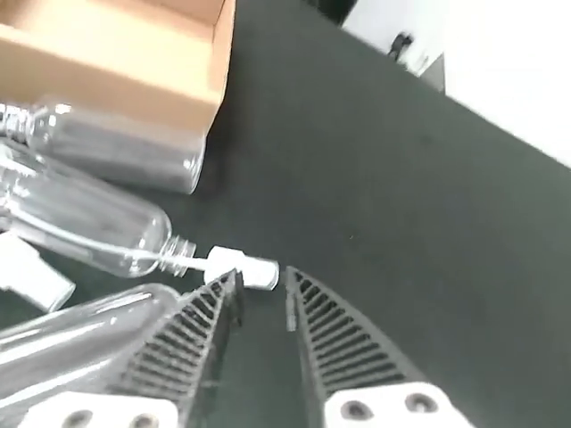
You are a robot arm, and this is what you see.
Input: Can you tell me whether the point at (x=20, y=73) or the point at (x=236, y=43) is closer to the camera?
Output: The point at (x=20, y=73)
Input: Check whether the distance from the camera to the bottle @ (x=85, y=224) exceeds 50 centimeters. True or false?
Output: False
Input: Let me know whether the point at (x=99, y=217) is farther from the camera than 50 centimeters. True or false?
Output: False
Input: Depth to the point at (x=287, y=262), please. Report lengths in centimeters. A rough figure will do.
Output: About 27 centimeters
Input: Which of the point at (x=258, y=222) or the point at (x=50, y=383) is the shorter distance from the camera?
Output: The point at (x=50, y=383)
